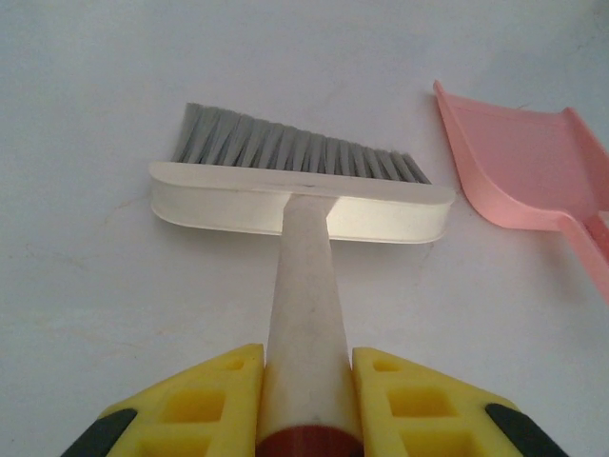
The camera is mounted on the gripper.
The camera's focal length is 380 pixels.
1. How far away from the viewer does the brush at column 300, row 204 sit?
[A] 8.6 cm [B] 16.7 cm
[B] 16.7 cm
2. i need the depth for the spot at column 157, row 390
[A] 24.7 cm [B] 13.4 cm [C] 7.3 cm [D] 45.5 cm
[C] 7.3 cm
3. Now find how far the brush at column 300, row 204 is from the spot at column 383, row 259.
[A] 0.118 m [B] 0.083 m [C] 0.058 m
[B] 0.083 m
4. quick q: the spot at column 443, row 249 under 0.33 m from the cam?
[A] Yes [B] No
[A] Yes
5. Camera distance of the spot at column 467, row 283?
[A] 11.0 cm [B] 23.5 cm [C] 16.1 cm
[B] 23.5 cm
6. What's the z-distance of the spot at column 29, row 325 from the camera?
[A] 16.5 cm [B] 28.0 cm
[A] 16.5 cm
